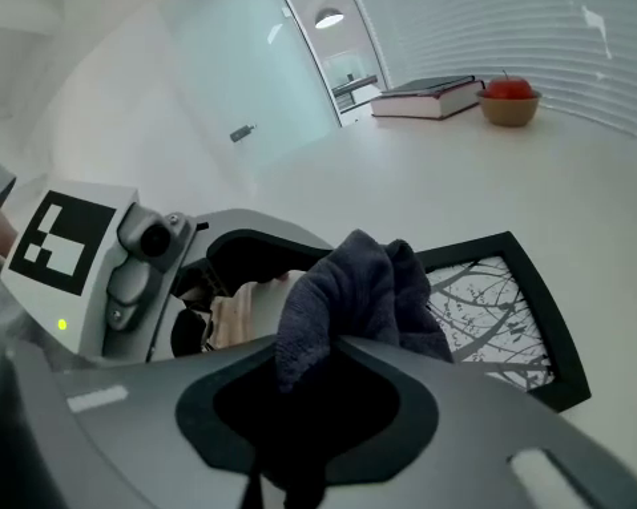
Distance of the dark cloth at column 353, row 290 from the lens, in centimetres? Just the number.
11.4
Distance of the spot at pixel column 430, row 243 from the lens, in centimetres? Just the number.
15.4
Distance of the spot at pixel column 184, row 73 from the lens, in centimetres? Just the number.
104.8
